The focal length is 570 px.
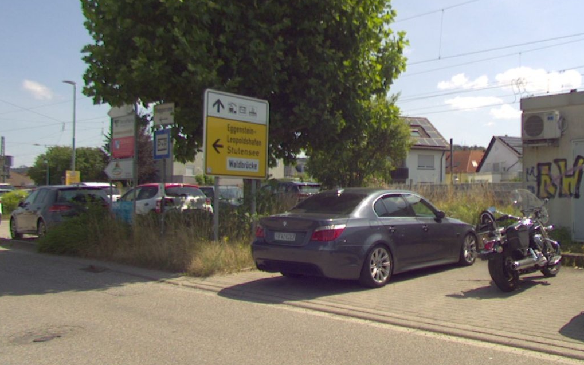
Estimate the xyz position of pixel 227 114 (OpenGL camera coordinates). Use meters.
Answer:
(-1.14, 1.20, -10.69)

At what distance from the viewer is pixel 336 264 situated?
753 centimetres

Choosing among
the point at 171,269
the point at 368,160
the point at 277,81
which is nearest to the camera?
the point at 171,269

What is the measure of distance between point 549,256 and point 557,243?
0.24m

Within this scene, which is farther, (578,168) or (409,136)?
(409,136)

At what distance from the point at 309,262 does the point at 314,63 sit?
5.67 meters

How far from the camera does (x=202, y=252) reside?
10093 millimetres

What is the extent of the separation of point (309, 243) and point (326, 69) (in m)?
5.02

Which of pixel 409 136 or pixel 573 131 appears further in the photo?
pixel 409 136

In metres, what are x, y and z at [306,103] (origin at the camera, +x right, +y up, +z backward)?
(0.34, 1.65, -12.33)

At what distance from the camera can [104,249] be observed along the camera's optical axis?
40.4 ft

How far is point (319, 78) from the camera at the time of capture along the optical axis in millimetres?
13010

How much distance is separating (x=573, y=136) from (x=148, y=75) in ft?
29.3

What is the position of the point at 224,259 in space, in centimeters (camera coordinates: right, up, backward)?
(-111, -127, -999)

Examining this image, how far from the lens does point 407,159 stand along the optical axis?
18353 mm

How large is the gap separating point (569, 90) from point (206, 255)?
8.56m

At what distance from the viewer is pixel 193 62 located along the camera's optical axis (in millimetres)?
10696

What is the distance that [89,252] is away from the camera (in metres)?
12.4

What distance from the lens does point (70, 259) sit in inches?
496

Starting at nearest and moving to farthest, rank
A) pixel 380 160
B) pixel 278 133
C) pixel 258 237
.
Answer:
pixel 258 237, pixel 278 133, pixel 380 160

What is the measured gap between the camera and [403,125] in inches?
661

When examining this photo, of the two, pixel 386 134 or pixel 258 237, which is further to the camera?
pixel 386 134

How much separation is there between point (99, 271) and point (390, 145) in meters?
9.07
